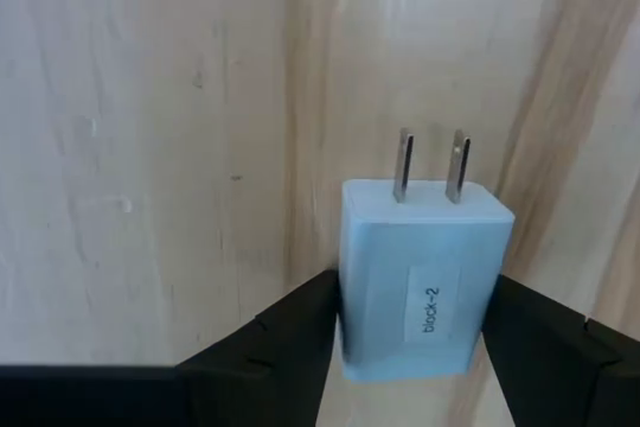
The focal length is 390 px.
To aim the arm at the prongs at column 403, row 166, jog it 0 cm to the left and 4 cm up.
